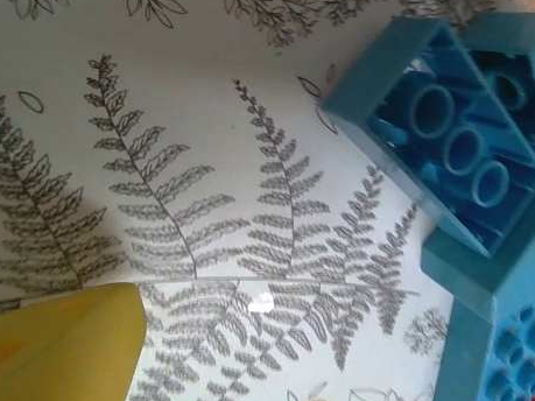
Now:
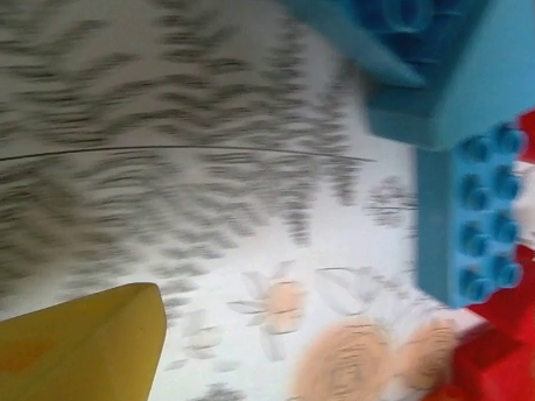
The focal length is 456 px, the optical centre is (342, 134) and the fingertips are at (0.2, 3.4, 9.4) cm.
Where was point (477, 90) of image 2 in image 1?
out of view
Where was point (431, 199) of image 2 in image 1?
[466, 339]
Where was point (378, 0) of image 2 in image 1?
[466, 178]
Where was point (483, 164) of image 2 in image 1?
[525, 321]
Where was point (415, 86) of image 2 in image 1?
[477, 252]
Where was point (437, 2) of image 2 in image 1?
[514, 174]
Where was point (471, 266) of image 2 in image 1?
out of view
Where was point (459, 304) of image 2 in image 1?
out of view
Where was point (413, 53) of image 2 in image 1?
[479, 216]
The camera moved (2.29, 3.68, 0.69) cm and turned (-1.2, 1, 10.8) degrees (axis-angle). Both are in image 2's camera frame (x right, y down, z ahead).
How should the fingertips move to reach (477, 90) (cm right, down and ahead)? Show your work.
In image 1: out of view, so can't triangulate
Depth by eye ≈ 12.5 cm
Right of the camera = (x - centre x) × depth / focal length = (477 - 342) × 12.5 / 456 = 3.7 cm
Down from the camera = (y - centre y) × depth / focal length = (90 - 134) × 12.5 / 456 = -1.2 cm
Offset = (right, down, depth) - fingertips = (3.7, -1.2, 12.5) - (0.2, 3.4, 9.4) = (3.5, -4.6, 3.1) cm
Would closing now pinch that exact spot? no
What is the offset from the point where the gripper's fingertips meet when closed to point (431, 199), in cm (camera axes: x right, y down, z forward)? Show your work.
In image 1: (466, 339)
Lens distortion: small
Corrected for the turn = (466, 339) rotated by (1.2, -1, -10.8) degrees = (491, 301)
Parallax in y = 301 - 199 = 102 px
Pixels from centre = 301 - 134 = 167 px
Depth = (focal length × move down - pixels from centre × move ahead) / parallax = (456 × 3.68 - 167 × 0.69) / 102 = (1678.08 - 115.23) / 102 = 1562.85 / 102 = 15.3 cm
Right of the camera = (x - centre x) × depth / focal length = (431 - 342) × 15.3 / 456 = 3.0 cm
Down from the camera = (y - centre y) × depth / focal length = (199 - 134) × 15.3 / 456 = 2.2 cm
Offset = (right, down, depth) - fingertips = (3.0, 2.2, 15.3) - (0.2, 3.4, 9.4) = (2.8, -1.2, 5.9) cm
Would closing now pinch that exact spot? no
